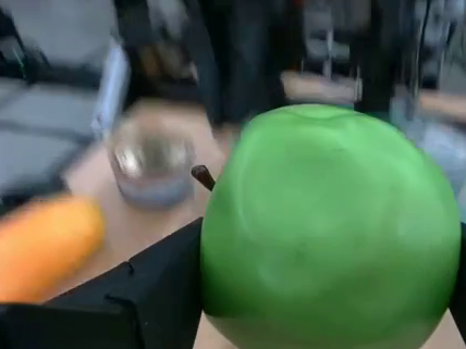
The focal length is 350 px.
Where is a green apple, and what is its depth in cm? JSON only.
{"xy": [331, 227], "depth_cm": 7.6}
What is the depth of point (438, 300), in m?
0.081
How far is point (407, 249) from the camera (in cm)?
7.6
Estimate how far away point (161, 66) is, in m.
0.275
